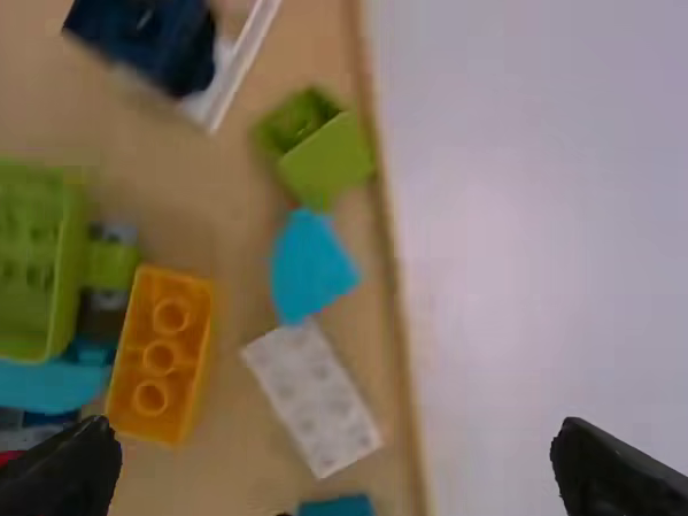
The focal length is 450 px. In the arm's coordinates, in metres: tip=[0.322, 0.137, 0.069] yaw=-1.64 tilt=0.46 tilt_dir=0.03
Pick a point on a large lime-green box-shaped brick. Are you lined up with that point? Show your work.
Large lime-green box-shaped brick: pixel (10, 264)
Spot straight below the gripper: (342, 363)
Gap right in the picture ~ -0.114 m
Gap up in the picture ~ 0.040 m
Picture right, in the arm's axes = (cos(yaw), sin(yaw)) = (cos(-1.64), sin(-1.64)) = (-0.069, -0.998)
Picture up, in the arm's axes = (-sin(yaw), cos(yaw)) = (0.998, -0.069)
Move = gap right * picture right + gap up * picture up = -0.114 * (-0.069, -0.998) + 0.040 * (0.998, -0.069) = (0.048, 0.111) m
New position = tip + move = (0.322, 0.137) + (0.048, 0.111) = (0.370, 0.248) m
Distance to move = sqrt(0.048**2 + 0.111**2) = 0.121 m
Lined up (within 0.02 m)? 0.121 >= 0.02, so no
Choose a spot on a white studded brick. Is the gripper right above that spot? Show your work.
White studded brick: pixel (311, 397)
Spot straight below the gripper: (342, 363)
Gap right in the picture ~ -0.012 m
Gap up in the picture ~ -0.014 m
Picture right, in the arm's axes = (cos(yaw), sin(yaw)) = (cos(-1.64), sin(-1.64)) = (-0.069, -0.998)
Picture up, in the arm's axes = (-sin(yaw), cos(yaw)) = (0.998, -0.069)
Move = gap right * picture right + gap up * picture up = -0.012 * (-0.069, -0.998) + (-0.014) * (0.998, -0.069) = (-0.013, 0.013) m
New position = tip + move = (0.322, 0.137) + (-0.013, 0.013) = (0.309, 0.150) m
Distance to move = sqrt((-0.013)**2 + 0.013**2) = 0.018 m
Lined up (within 0.02 m)? 0.018 < 0.02, so yes
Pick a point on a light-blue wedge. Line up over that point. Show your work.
Light-blue wedge: pixel (311, 264)
Spot straight below the gripper: (342, 363)
Gap right in the picture ~ -0.010 m
Gap up in the picture ~ 0.040 m
Picture right, in the arm's axes = (cos(yaw), sin(yaw)) = (cos(-1.64), sin(-1.64)) = (-0.069, -0.998)
Picture up, in the arm's axes = (-sin(yaw), cos(yaw)) = (0.998, -0.069)
Move = gap right * picture right + gap up * picture up = -0.010 * (-0.069, -0.998) + 0.040 * (0.998, -0.069) = (0.041, 0.007) m
New position = tip + move = (0.322, 0.137) + (0.041, 0.007) = (0.363, 0.144) m
Distance to move = sqrt(0.041**2 + 0.007**2) = 0.042 m
Already lined up (within 0.02 m)? 0.042 >= 0.02, so no
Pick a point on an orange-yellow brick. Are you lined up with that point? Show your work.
Orange-yellow brick: pixel (161, 355)
Spot straight below the gripper: (342, 363)
Gap right in the picture ~ -0.068 m
Gap up in the picture ~ 0.006 m
Picture right, in the arm's axes = (cos(yaw), sin(yaw)) = (cos(-1.64), sin(-1.64)) = (-0.069, -0.998)
Picture up, in the arm's axes = (-sin(yaw), cos(yaw)) = (0.998, -0.069)
Move = gap right * picture right + gap up * picture up = -0.068 * (-0.069, -0.998) + 0.006 * (0.998, -0.069) = (0.011, 0.067) m
New position = tip + move = (0.322, 0.137) + (0.011, 0.067) = (0.333, 0.204) m
Distance to move = sqrt(0.011**2 + 0.067**2) = 0.068 m
Lined up (within 0.02 m)? 0.068 >= 0.02, so no
